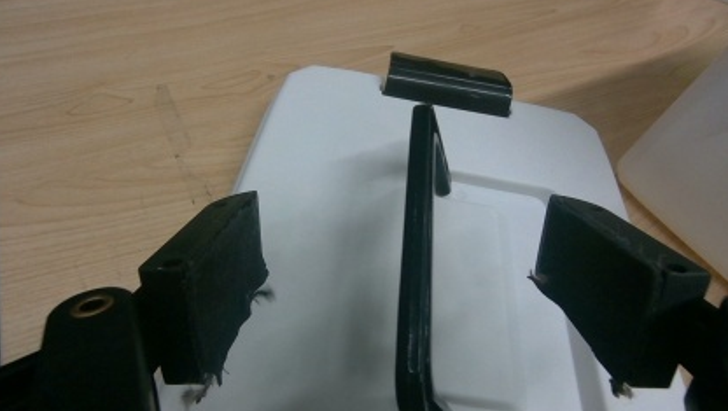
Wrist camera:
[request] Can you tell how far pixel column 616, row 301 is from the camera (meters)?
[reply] 0.074 m.
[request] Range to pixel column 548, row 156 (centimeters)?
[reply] 19.0 cm.
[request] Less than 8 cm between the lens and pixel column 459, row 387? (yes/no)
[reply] No.
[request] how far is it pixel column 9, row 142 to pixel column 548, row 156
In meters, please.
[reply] 0.269 m.
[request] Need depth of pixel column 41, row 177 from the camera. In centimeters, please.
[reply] 17.9 cm.
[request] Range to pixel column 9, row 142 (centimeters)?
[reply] 18.8 cm.
